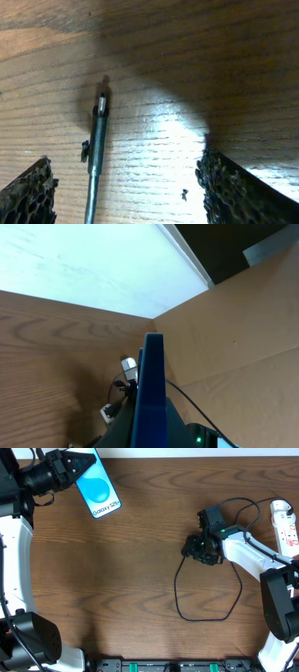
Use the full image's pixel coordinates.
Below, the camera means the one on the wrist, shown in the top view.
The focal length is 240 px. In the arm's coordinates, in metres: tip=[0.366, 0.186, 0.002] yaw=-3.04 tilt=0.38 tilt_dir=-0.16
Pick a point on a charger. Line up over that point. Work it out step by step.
Charger: at (97, 149)
Going straight down, the gripper lands at: (133, 155)
Gap right in the picture: about -0.015 m
Gap up in the picture: about 0.003 m
Picture right, in the arm's axes = (cos(yaw), sin(yaw)) = (cos(-3.04), sin(-3.04)) = (-0.995, -0.101)
Picture up, in the arm's axes = (-sin(yaw), cos(yaw)) = (0.101, -0.995)
Move = gap right * picture right + gap up * picture up = -0.015 * (-0.995, -0.101) + 0.003 * (0.101, -0.995) = (0.015, -0.001) m
Target = tip + move = (0.366, 0.186) + (0.015, -0.001) = (0.381, 0.185) m
Length of the move = sqrt(0.015^2 + (-0.001)^2) = 0.015 m
Lined up before moving (within 0.02 m)? 0.015 < 0.02, so yes
